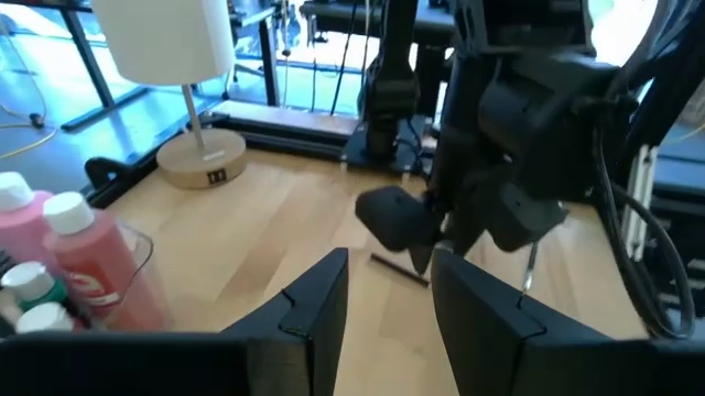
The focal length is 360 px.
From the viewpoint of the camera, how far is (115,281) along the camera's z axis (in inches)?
12.06

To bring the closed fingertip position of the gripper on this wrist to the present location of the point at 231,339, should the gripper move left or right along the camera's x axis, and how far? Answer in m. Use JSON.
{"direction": "left", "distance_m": 0.022}

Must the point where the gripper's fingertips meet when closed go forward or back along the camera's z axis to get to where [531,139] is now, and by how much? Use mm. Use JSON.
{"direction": "forward", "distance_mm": 79}

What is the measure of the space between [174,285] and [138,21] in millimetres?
316

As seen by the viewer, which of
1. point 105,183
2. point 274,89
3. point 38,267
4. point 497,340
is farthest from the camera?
point 274,89

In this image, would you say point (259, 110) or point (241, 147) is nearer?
point (241, 147)

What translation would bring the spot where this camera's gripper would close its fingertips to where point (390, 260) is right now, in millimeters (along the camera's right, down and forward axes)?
(34, 56, 348)

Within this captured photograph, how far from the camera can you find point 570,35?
8.93 inches

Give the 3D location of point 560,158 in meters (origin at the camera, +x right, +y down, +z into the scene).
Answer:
(0.114, -0.024, 0.198)

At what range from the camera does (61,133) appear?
232.1 centimetres

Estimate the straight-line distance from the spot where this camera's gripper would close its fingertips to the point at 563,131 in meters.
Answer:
0.14

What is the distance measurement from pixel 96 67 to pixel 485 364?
10.315ft

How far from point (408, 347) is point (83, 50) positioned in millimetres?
2935

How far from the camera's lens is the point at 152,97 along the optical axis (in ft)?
9.33

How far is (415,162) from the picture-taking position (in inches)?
23.42

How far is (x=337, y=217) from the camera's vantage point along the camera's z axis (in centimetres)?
51.8

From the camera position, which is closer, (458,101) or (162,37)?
(458,101)

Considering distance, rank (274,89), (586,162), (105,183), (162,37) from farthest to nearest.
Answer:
(274,89) → (105,183) → (162,37) → (586,162)

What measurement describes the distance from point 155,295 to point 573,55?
0.41 meters

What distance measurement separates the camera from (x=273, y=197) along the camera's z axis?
0.55 m

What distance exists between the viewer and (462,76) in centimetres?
25.0

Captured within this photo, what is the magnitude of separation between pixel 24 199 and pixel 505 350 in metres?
0.39

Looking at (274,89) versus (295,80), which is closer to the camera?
(274,89)

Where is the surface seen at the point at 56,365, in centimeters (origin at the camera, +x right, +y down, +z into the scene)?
(-3.0, 1.7, 3.6)

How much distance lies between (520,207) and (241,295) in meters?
0.31

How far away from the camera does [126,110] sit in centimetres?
262.3

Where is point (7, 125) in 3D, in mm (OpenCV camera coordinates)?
(-2324, -504, 2356)
